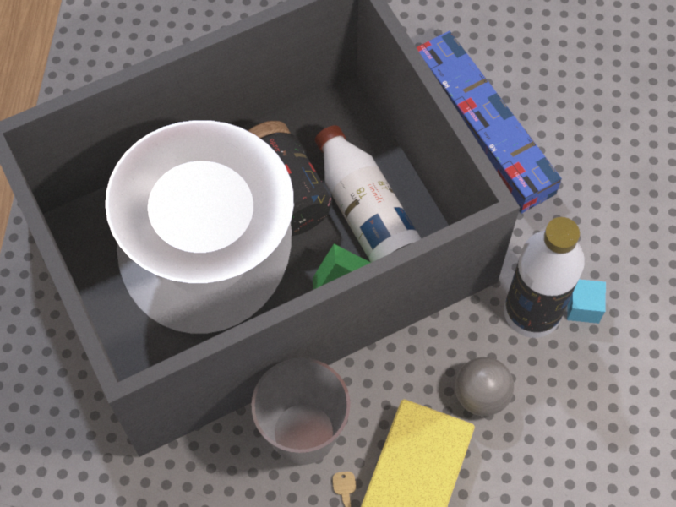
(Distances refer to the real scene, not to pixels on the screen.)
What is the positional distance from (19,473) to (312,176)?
0.408 metres

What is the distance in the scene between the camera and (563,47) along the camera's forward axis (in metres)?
1.367

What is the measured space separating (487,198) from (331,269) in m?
0.168

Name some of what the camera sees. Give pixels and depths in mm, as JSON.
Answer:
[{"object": "bottle", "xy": [545, 279], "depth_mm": 1100}, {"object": "ball", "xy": [484, 386], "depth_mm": 1142}]

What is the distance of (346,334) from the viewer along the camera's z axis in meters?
1.157

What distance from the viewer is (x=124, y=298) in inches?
48.68

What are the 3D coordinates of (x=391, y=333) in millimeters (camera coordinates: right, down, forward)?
(54, 80, 1220)

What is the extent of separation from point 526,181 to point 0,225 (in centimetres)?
136.0

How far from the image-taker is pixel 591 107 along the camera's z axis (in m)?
1.334

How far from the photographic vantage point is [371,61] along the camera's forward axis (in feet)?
4.174

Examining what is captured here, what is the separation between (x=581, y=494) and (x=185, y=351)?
408 millimetres

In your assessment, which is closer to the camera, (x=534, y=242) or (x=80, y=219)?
(x=534, y=242)

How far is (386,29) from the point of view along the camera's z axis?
1.180 m

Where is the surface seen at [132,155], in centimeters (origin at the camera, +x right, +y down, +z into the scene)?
(-19.6, -9.4, 115.8)

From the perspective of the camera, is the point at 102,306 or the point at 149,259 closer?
the point at 149,259

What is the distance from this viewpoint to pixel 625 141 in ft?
4.316

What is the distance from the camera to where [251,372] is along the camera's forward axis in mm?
1119
